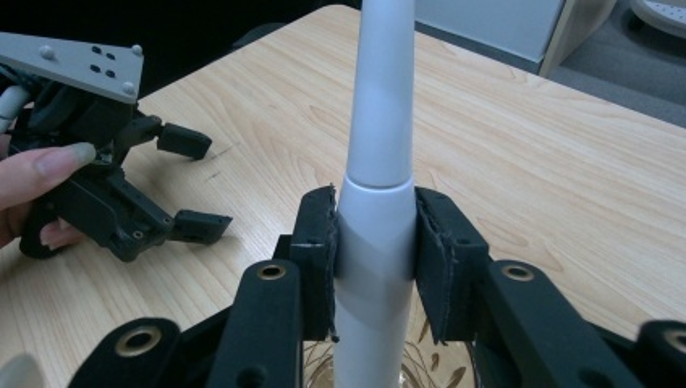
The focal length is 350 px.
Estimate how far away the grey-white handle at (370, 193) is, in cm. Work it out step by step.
Real size ≈ 1.8 cm
Edges: (340, 192), (415, 195)
Apparent size = √((415 - 340)² + (195 - 192)²) = 75 px
Distance from the camera = focal length × real size / apparent size = 350 × 1.8 / 75 = 8.4 cm
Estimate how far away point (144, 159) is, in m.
0.321
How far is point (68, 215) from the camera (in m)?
0.203
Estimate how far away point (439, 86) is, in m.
0.350
